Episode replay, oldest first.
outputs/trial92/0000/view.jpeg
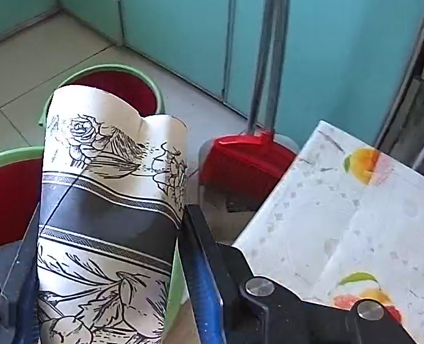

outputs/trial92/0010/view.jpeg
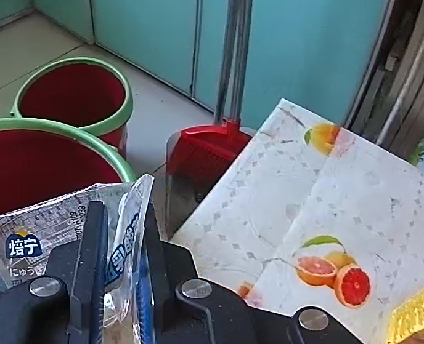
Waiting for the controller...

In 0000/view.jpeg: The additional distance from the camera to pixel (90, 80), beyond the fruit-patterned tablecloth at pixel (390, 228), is 421 mm.
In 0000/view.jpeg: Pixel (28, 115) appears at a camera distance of 1018 mm.
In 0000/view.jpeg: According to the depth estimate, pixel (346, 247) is 340 mm from the camera.
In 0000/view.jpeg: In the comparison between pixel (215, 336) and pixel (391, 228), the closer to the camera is pixel (215, 336).
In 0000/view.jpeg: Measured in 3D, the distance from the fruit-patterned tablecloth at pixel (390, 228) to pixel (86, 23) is 1284 mm.
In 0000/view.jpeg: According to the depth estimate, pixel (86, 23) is 1282 mm from the camera.
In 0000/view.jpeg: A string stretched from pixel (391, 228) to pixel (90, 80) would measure 667 mm.
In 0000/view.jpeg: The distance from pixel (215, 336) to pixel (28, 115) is 1102 mm.
